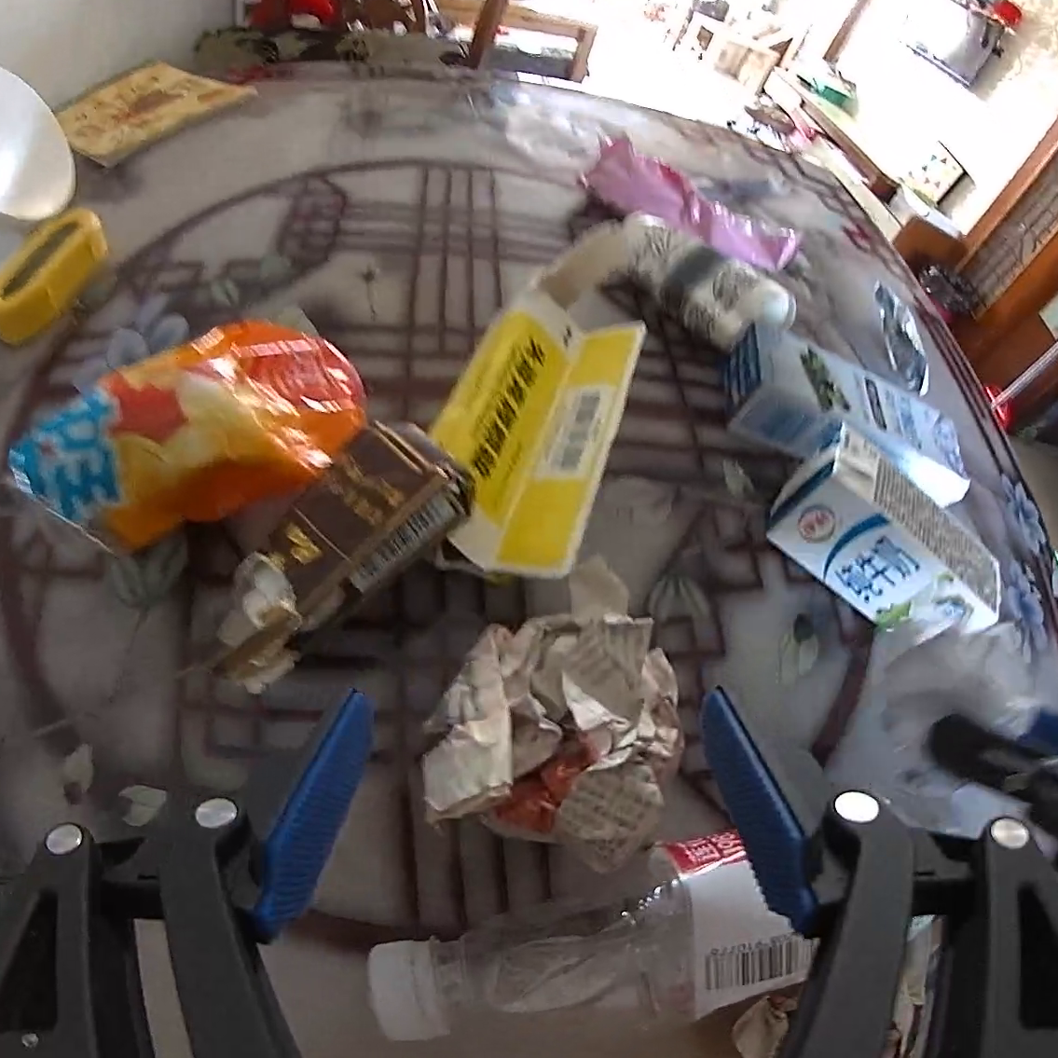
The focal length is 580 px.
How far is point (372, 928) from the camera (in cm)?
14.4
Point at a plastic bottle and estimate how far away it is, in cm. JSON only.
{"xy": [691, 948], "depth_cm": 11.8}
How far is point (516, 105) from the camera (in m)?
0.396
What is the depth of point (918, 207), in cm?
182.2
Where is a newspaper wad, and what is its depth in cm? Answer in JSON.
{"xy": [556, 725], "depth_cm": 13.3}
